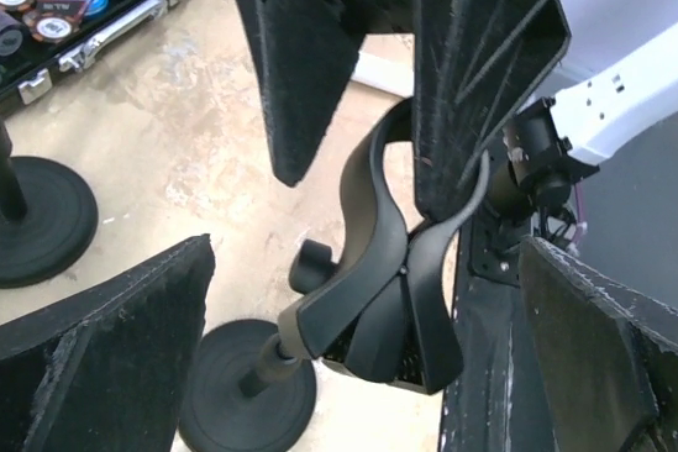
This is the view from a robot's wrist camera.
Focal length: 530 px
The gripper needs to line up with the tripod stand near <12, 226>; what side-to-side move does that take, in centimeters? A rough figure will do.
28 cm to the left
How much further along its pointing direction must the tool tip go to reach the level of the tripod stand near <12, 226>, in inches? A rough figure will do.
6 in
